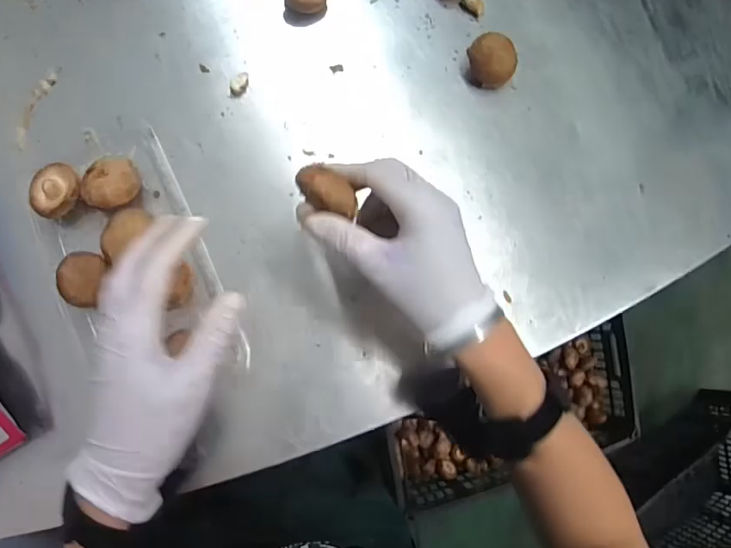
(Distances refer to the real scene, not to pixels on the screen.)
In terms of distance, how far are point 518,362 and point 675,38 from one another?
0.46 m

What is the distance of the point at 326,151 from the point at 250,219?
8.5 centimetres

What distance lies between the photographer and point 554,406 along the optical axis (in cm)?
32.0

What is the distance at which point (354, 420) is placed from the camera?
0.41m

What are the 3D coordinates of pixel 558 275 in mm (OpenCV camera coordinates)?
(173, 1, 449)

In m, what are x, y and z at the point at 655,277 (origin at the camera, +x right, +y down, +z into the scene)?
(0.289, 0.003, 0.465)

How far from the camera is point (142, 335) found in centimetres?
24.8

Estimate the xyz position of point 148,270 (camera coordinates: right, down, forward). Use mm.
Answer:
(-115, -2, 265)

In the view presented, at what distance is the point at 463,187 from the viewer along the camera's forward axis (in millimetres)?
446

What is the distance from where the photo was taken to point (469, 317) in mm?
313

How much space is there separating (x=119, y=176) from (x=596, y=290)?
1.382 ft

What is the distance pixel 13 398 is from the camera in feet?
1.20

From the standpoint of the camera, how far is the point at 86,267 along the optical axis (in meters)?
0.35

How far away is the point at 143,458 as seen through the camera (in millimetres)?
240

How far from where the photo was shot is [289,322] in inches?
16.23
